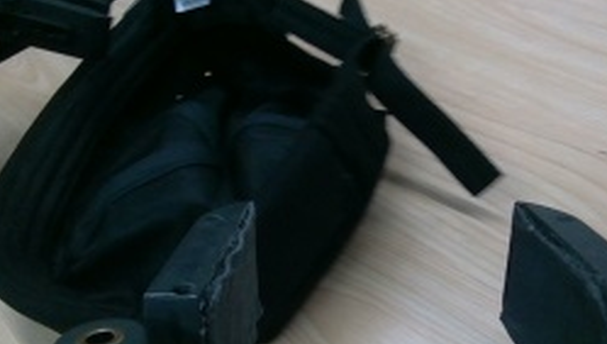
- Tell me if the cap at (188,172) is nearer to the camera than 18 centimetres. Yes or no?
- no
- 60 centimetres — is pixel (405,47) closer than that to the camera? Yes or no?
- yes
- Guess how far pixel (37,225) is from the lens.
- about 25.7 centimetres
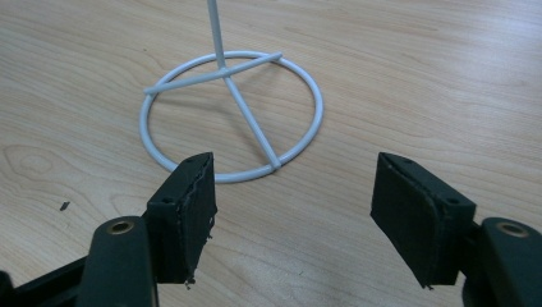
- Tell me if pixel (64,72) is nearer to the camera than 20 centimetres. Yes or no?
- no
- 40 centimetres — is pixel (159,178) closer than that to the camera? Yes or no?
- yes
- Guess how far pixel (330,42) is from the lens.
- about 26.3 centimetres
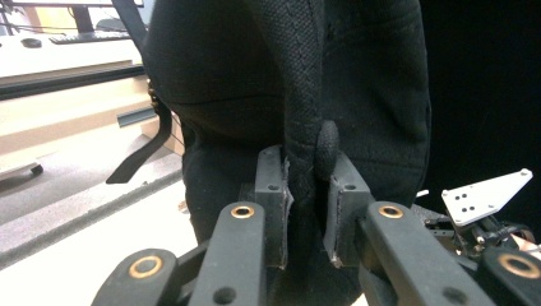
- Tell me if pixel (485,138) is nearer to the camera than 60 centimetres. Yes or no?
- no
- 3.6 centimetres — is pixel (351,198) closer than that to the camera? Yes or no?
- no
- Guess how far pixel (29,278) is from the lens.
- about 39.4 centimetres
